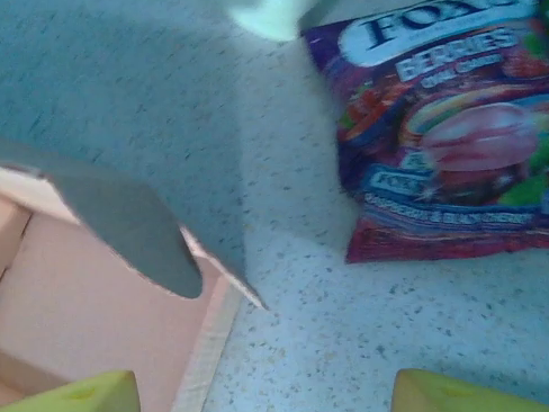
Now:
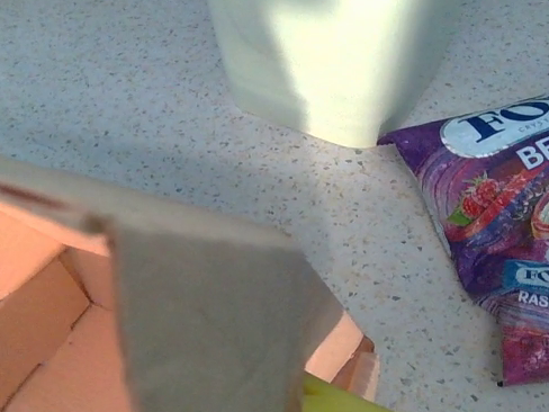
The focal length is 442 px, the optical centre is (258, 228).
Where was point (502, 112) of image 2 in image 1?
[400, 16]
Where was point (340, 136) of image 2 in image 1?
[264, 29]
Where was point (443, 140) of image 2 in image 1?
[340, 45]
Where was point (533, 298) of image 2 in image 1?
[375, 200]
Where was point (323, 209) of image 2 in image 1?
[240, 104]
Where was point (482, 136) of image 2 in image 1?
[373, 44]
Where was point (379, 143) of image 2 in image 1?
[301, 36]
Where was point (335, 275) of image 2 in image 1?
[241, 166]
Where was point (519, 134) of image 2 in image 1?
[405, 44]
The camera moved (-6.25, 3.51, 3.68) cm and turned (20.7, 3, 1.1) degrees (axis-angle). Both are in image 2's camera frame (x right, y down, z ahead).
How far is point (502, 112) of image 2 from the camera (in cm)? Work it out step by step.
Match in image 1: (400, 16)
Lens distortion: small
Corrected for the turn = (400, 16) rotated by (-20.7, -3, -1.1) degrees = (360, 189)
Disparity in x = 360 - 502 = -142 px
Pixels from centre = 360 - 258 = 102 px
Depth = (focal length * move right - pixels from centre * move ahead) / disparity = (442 * (-6.25) - 102 * 3.68) / (-142) = (-2762.5 - 375.36) / (-142) = -3137.86 / (-142) = 22.1 cm
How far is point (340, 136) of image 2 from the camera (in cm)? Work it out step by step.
Match in image 1: (264, 29)
Lens distortion: small
Corrected for the turn = (264, 29) rotated by (-20.7, -3, -1.1) degrees = (239, 201)
Disparity in x = 239 - 340 = -101 px
Pixels from centre = 239 - 258 = -19 px
Depth = (focal length * move right - pixels from centre * move ahead) / disparity = (442 * (-6.25) - (-19) * 3.68) / (-101) = (-2762.5 - (-69.92)) / (-101) = -2692.58 / (-101) = 26.7 cm
